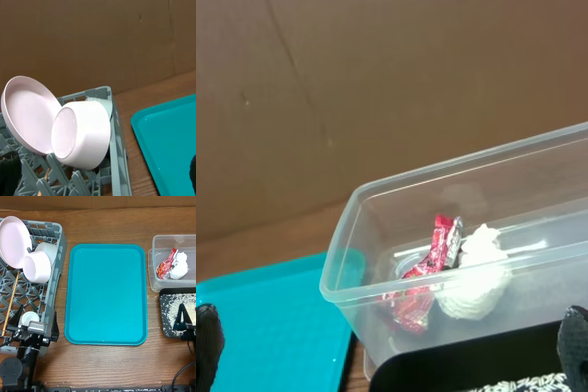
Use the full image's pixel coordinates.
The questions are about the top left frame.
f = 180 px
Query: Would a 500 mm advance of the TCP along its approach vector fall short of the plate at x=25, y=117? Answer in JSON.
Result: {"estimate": false}
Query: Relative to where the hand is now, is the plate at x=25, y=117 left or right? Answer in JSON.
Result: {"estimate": "left"}
